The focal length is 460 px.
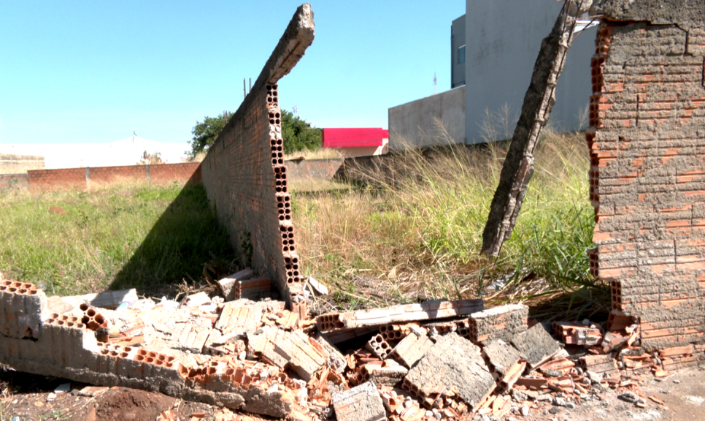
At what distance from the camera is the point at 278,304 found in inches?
170

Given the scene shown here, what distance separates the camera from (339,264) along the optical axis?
5.35 metres

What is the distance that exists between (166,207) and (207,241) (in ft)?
18.0

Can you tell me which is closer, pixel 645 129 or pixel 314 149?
pixel 645 129

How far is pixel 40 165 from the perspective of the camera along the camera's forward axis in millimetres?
32579

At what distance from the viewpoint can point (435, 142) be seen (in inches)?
488

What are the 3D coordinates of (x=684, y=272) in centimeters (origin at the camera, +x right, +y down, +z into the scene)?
(256, 48, 357)

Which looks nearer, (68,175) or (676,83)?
(676,83)

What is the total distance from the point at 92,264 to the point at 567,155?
7.05 meters

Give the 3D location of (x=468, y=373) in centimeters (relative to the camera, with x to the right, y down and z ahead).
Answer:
(83, 117, 333)

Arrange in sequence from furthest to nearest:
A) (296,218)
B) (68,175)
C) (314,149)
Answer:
(314,149), (68,175), (296,218)

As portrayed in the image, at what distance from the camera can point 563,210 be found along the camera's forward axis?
208 inches

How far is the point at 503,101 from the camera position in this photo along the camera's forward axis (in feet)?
49.3

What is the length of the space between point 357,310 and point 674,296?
2.47 metres

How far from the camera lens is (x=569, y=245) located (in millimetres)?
4534

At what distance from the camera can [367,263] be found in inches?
211

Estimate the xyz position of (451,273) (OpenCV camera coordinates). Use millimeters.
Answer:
(1062, 678, 4980)

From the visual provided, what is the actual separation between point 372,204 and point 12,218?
8207 mm

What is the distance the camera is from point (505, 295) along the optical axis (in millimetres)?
4487

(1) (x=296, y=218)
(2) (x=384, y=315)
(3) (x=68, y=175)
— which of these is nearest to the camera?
(2) (x=384, y=315)

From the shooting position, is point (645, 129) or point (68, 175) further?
point (68, 175)

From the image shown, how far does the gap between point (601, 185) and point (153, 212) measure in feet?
34.0

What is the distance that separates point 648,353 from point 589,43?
10358mm
